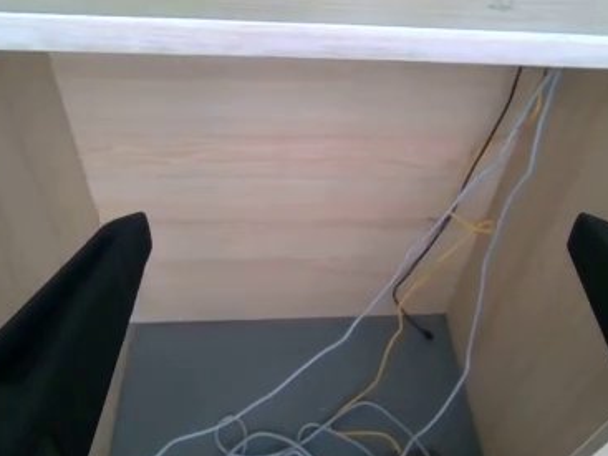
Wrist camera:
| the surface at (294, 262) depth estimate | 110.5 centimeters |
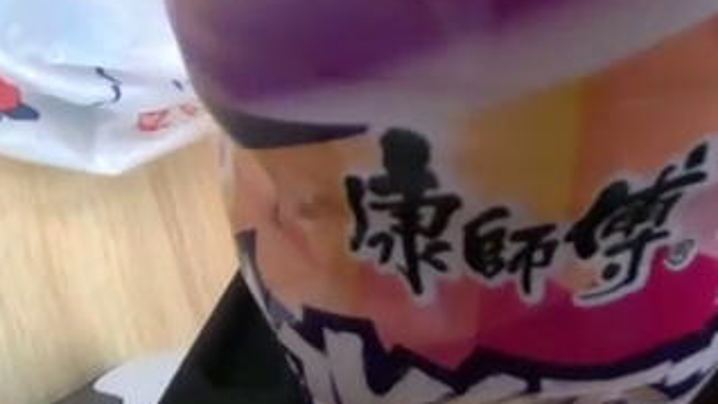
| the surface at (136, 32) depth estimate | 19.6 centimeters |
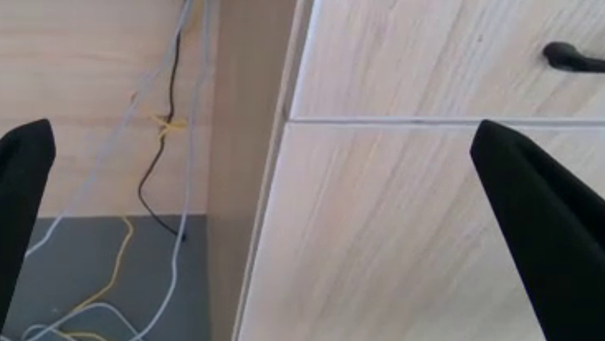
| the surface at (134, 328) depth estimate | 105.1 centimeters |
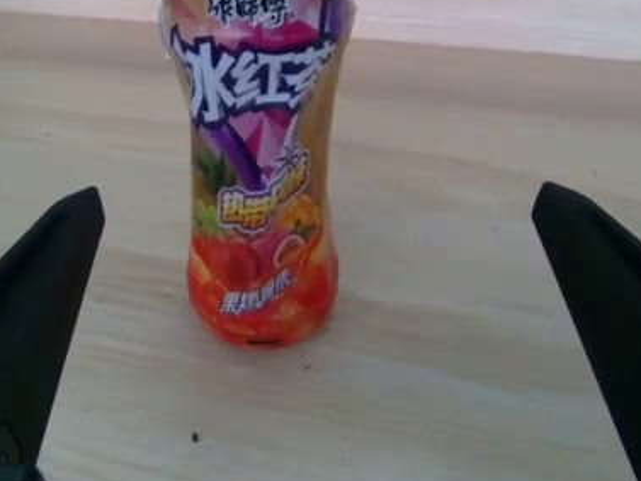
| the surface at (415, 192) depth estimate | 33.3 centimeters |
